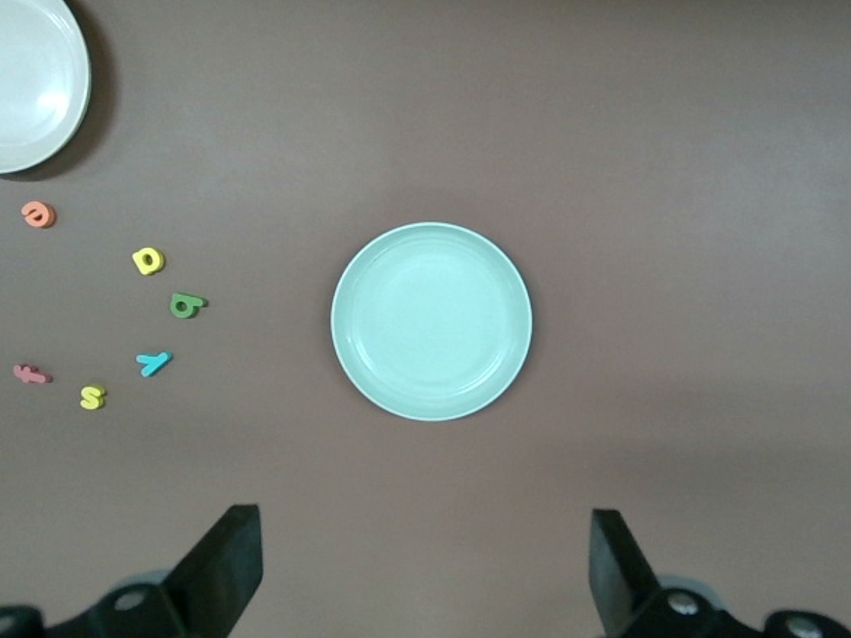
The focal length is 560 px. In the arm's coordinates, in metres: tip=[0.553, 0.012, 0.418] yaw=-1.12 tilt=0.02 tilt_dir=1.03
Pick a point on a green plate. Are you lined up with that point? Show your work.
Green plate: pixel (431, 322)
Where the gripper would land: (457, 334)
Offset right in the picture ≈ -0.026 m
Offset up in the picture ≈ 0.013 m
Picture right, in the arm's axes = (cos(yaw), sin(yaw)) = (cos(-1.12), sin(-1.12)) = (0.436, -0.900)
Picture up, in the arm's axes = (-sin(yaw), cos(yaw)) = (0.900, 0.436)
Move = offset right × picture right + offset up × picture up = -0.026 × (0.436, -0.900) + 0.013 × (0.900, 0.436) = (0.000, 0.029) m
New position = tip + move = (0.553, 0.012) + (0.000, 0.029) = (0.553, 0.041) m
Length of the move = √(0.000² + 0.029²) = 0.029 m
Lined up (within 0.02 m)? 0.029 ≥ 0.02, so no
